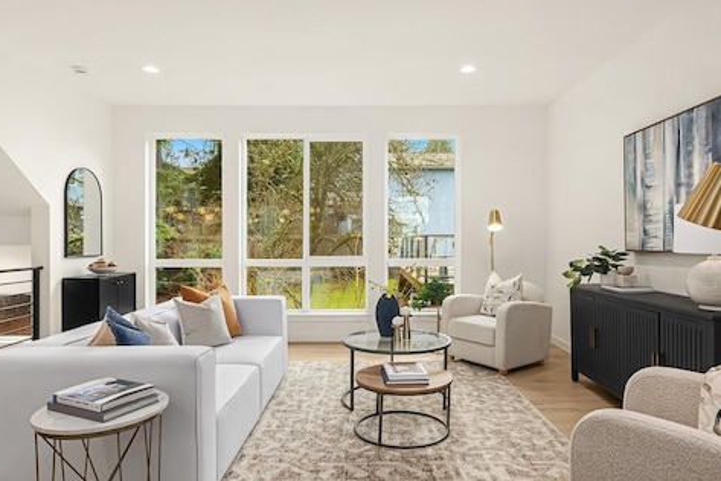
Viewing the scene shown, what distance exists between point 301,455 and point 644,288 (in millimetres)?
2584

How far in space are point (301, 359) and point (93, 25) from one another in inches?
126

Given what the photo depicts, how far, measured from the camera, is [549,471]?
96.5 inches

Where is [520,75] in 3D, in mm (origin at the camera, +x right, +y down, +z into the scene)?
(1455, -1500, 4391)

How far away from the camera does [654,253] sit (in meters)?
3.40

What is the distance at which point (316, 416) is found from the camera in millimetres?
3197

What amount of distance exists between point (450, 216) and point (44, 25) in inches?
162

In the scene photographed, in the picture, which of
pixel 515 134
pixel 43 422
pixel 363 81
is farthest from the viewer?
pixel 515 134

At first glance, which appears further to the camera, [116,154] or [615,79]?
[116,154]

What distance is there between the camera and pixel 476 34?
3.48 m

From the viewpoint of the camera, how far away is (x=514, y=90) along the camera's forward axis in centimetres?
487

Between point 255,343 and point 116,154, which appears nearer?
point 255,343

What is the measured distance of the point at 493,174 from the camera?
217 inches

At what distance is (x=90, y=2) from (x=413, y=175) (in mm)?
3557

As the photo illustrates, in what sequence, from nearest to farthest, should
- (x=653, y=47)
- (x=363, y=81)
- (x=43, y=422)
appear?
(x=43, y=422) < (x=653, y=47) < (x=363, y=81)

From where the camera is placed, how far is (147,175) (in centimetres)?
559

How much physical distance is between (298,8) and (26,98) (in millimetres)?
2720

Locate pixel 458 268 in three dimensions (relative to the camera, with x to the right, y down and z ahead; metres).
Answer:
(1.12, 0.32, 5.59)

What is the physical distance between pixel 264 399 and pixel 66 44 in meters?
3.05

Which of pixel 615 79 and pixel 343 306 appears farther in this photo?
pixel 343 306

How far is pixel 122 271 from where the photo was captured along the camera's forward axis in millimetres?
5397

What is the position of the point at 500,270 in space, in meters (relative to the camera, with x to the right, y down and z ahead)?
(1.59, 0.34, 5.51)

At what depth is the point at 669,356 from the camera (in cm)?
264
